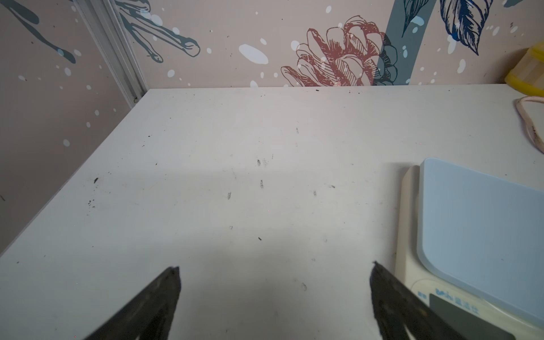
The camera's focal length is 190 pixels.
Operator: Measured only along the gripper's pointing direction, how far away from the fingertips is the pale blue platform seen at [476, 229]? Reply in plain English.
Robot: For the fingertips to be even with the pale blue platform seen at [476, 229], the arm must advance 5.3 cm.
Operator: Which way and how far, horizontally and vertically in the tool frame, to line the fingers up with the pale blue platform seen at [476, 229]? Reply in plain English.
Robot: To center the pale blue platform seen at [476, 229] on the tool axis, the gripper moves 16.5 cm to the right and 2.4 cm down.
